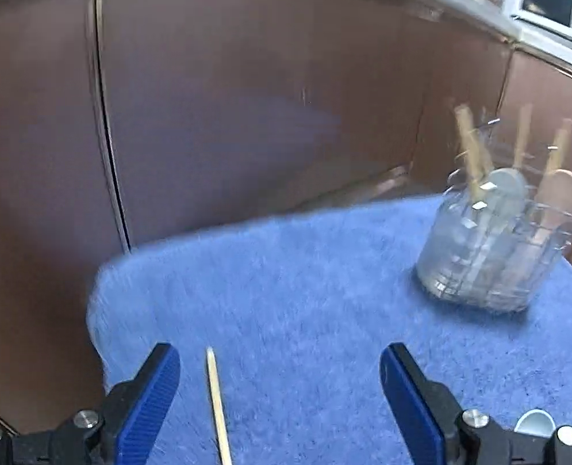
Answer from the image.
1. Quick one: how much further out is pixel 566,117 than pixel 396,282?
Just about 45.5 cm.
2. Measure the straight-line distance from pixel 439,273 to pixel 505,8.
Looks like 161.1 cm.
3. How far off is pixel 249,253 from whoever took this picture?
I'd say 35.1 cm.
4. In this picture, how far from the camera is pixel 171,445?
Somewhere near 19.3 cm.
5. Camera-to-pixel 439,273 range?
I'd estimate 31.4 cm.
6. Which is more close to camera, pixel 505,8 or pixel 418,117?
Pixel 418,117 is the nearer one.
